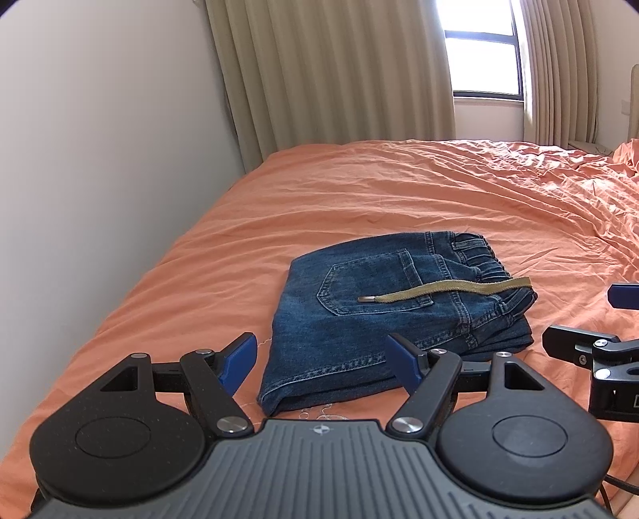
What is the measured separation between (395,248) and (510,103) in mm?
1907

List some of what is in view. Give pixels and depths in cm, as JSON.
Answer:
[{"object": "orange bed sheet", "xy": [360, 200], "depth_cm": 70.8}, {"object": "tan drawstring", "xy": [447, 288], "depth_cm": 33.9}]

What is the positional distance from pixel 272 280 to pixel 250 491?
1.498 ft

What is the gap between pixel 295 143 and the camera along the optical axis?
1837 mm

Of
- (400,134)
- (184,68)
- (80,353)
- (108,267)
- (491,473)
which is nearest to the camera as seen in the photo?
(491,473)

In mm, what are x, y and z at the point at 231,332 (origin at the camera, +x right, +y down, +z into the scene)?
(-128, 91, 402)

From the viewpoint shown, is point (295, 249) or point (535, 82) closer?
point (295, 249)

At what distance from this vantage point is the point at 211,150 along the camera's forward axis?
1597 mm

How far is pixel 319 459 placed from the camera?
0.051 meters

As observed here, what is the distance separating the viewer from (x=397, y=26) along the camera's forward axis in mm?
1290

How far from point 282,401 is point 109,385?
243 mm

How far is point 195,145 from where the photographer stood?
1.442 m

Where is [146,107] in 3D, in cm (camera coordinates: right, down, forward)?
(-77.9, -70.3, 102.6)

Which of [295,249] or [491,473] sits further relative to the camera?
[295,249]

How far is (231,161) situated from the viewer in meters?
1.815

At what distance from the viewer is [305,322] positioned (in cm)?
35.1

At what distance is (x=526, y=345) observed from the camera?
305 mm

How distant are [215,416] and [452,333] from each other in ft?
0.982
